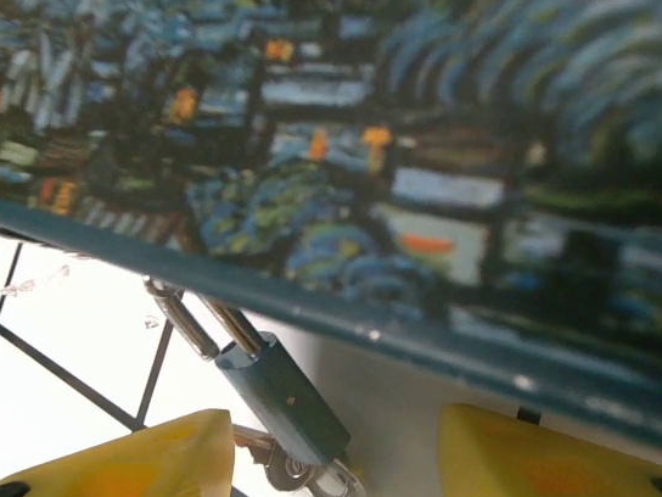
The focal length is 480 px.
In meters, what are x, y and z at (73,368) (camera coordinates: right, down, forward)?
(-0.088, 0.041, 0.161)

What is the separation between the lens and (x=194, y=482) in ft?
0.229

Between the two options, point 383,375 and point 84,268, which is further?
point 84,268

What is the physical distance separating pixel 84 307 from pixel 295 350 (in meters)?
0.090

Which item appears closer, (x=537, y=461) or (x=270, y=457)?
(x=537, y=461)

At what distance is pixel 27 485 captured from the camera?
0.063 metres

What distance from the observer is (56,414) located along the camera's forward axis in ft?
0.528

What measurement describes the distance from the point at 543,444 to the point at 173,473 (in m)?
0.055

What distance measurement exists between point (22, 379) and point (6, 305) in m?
0.034

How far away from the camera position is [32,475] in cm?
6.6

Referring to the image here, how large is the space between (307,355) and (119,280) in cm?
7.8

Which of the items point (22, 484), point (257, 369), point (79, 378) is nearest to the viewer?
point (22, 484)

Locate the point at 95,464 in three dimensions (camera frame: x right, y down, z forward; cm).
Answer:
(-3.5, 3.2, 7.0)

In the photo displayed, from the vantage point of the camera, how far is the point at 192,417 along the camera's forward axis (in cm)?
8.5

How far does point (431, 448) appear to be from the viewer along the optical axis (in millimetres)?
97

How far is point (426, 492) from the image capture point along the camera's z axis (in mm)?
96

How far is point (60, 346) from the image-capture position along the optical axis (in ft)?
0.548
